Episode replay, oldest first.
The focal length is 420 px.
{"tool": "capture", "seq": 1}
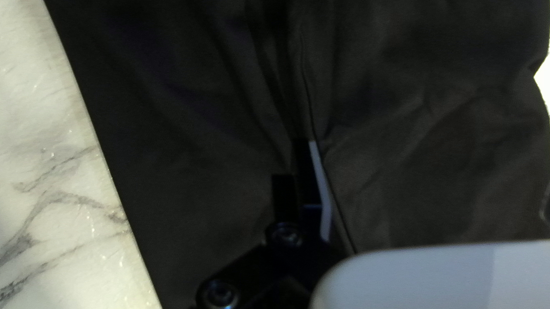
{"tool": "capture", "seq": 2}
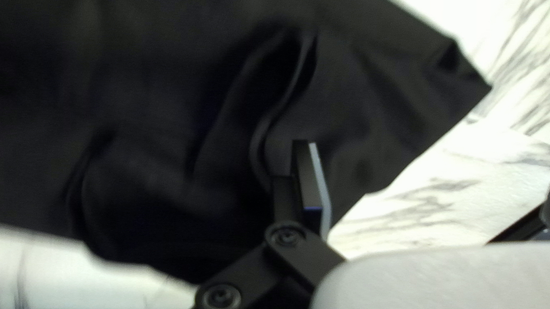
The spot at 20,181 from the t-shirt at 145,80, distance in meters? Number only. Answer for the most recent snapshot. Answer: 0.091
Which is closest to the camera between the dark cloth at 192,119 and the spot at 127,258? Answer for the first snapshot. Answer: dark cloth at 192,119
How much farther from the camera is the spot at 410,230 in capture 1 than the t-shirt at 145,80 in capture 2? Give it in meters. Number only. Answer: 0.043
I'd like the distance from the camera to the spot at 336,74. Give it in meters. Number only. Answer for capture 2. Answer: 0.215
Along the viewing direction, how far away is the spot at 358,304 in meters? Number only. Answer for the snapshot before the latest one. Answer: 0.073
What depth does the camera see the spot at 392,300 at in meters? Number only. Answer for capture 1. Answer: 0.074
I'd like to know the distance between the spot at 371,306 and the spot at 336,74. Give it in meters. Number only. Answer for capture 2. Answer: 0.158
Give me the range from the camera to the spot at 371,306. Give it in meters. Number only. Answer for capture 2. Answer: 0.073
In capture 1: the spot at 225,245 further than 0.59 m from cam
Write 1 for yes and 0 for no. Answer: 0
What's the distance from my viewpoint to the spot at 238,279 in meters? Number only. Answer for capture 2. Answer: 0.100
